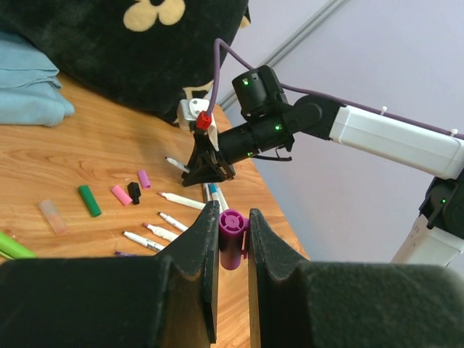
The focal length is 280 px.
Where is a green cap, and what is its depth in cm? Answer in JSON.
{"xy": [11, 249], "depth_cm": 25.0}
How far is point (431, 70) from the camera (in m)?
0.735
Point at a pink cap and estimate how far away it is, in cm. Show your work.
Pixel: (119, 193)
Edges: (113, 187), (129, 203)
Size in pixels = √((129 - 113)² + (203 - 187)²) = 23 px
Actual size ≈ 3.2 cm
Depth = focal length × actual size / size in pixels = 280 × 3.2 / 23 = 39.0 cm
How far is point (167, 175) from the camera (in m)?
0.515
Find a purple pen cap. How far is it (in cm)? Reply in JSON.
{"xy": [234, 225], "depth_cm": 12.2}
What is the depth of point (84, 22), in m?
0.361
